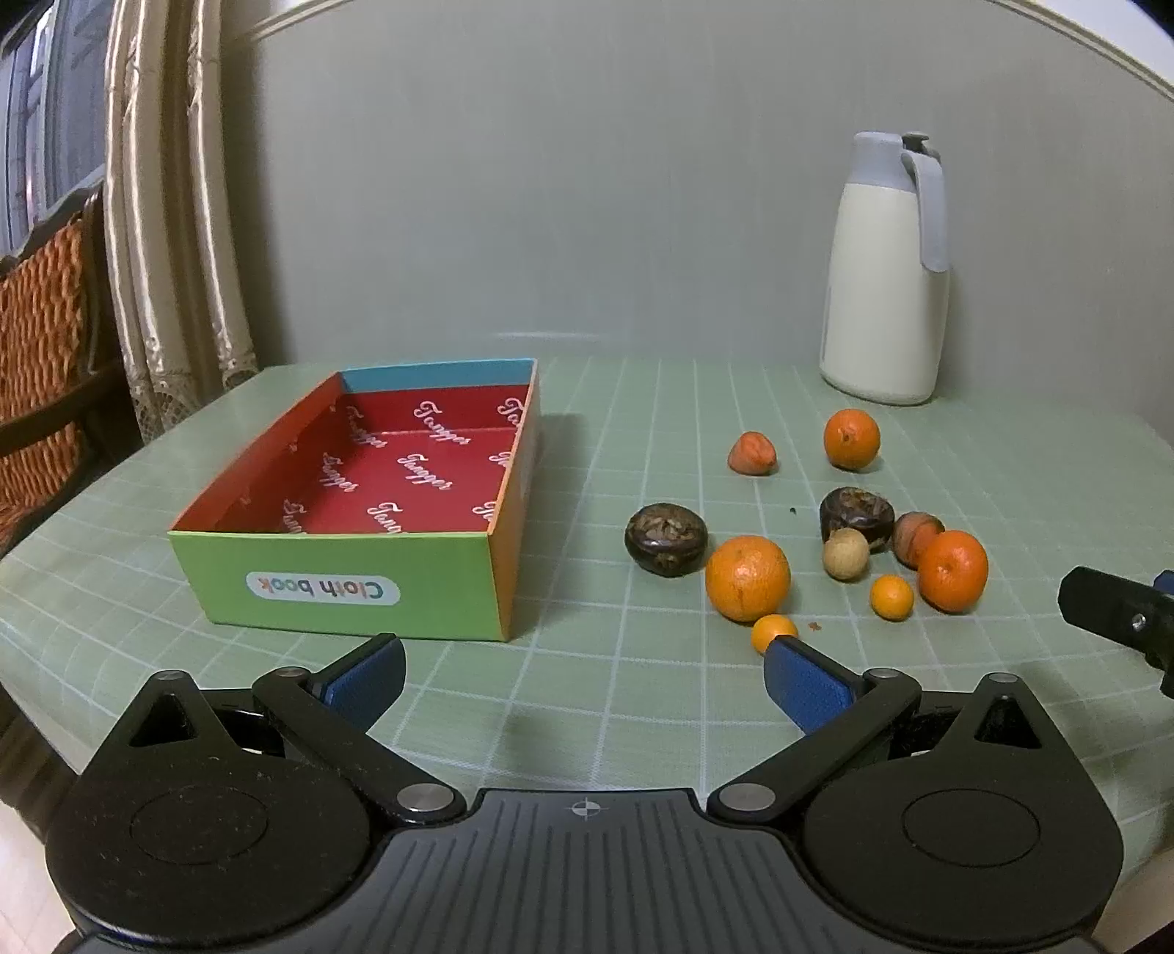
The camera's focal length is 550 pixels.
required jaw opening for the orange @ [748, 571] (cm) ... 3.9
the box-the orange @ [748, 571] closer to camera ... orange
